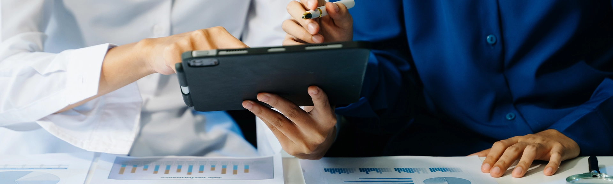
[INFO] max dimension of the tablet (cm): 24.5
